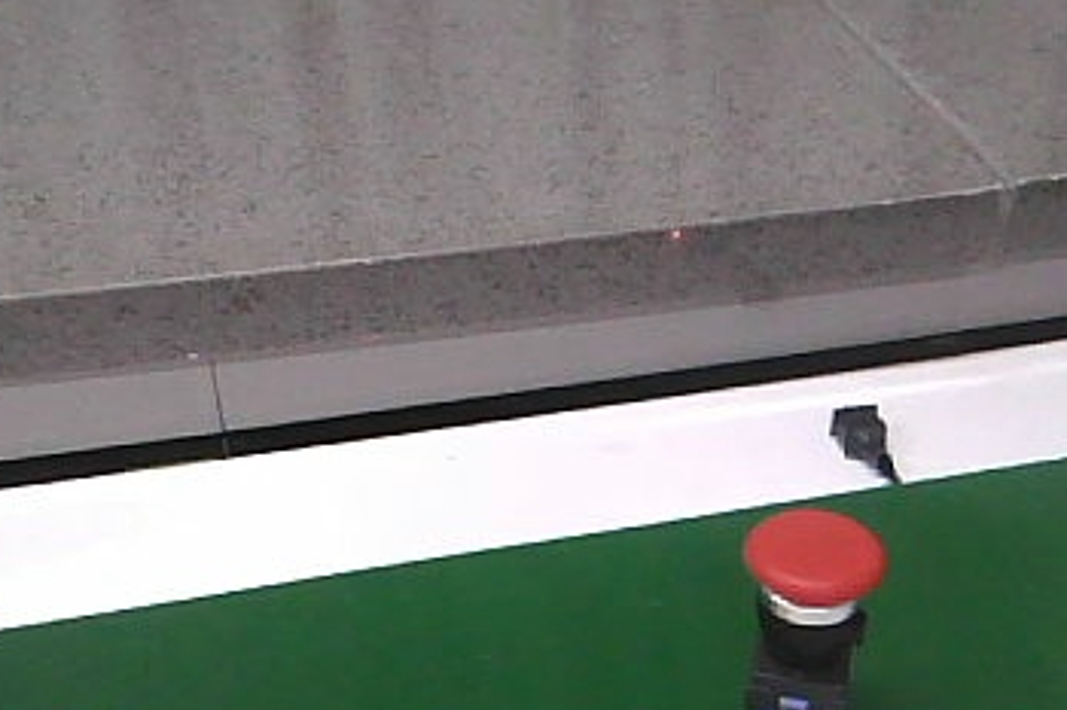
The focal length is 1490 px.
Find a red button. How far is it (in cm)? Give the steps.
Pixel: (815, 559)
Edge pixels: (745, 557), (888, 557)
Size in pixels = 888 − 745 = 143 px
Actual size ≈ 3.9 cm
Distance = focal length × actual size / size in pixels = 1490 × 3.9 / 143 = 40.6 cm
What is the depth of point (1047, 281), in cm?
73.8
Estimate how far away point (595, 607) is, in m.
0.505
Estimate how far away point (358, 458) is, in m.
0.691
